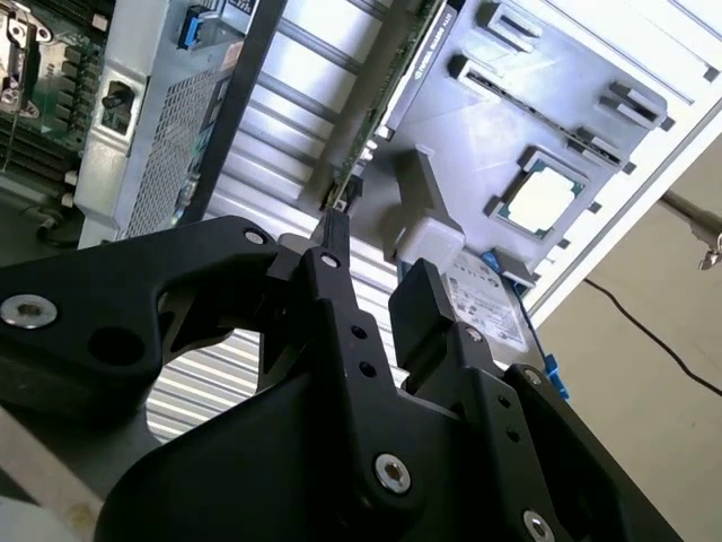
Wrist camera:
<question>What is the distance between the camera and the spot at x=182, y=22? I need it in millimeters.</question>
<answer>175 millimeters.</answer>
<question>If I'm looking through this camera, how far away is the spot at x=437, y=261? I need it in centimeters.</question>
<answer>24.1 centimeters.</answer>
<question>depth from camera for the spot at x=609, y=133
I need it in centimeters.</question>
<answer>33.9 centimeters.</answer>
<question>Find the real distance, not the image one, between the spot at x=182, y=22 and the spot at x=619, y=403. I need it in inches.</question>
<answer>76.2 inches.</answer>
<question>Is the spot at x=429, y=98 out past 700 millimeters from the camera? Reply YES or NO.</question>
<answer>NO.</answer>
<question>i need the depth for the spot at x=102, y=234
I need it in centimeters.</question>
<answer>22.0 centimeters.</answer>
